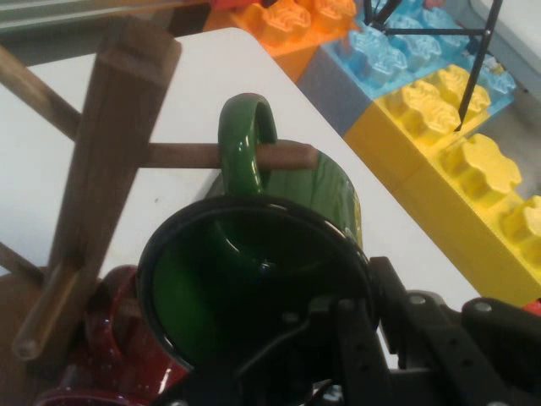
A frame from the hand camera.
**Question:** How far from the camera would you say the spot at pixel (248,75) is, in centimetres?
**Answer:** approx. 66.7 centimetres

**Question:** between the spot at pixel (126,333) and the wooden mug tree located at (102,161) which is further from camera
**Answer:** the spot at pixel (126,333)

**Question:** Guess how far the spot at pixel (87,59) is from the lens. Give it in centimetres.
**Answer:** approx. 56.3 centimetres

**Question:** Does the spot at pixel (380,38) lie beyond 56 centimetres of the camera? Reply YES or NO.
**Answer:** YES

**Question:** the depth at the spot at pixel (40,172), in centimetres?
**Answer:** approx. 46.5 centimetres

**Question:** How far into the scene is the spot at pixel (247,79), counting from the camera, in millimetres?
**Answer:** approx. 661 millimetres

